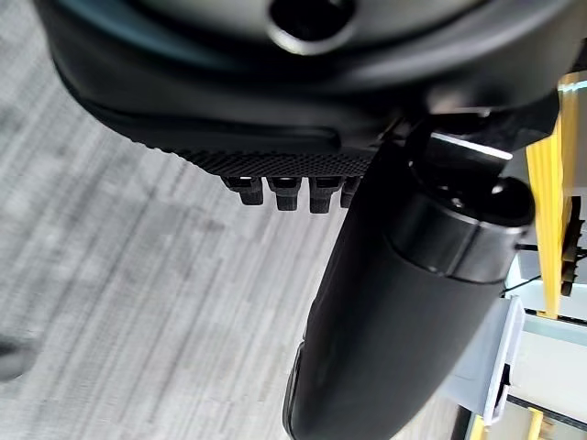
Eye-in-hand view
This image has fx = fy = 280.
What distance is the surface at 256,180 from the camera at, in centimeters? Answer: 15.6 cm or so.
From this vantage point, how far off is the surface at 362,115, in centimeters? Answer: Somewhere near 5.3 cm.
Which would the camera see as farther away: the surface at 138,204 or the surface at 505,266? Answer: The surface at 138,204, by depth.
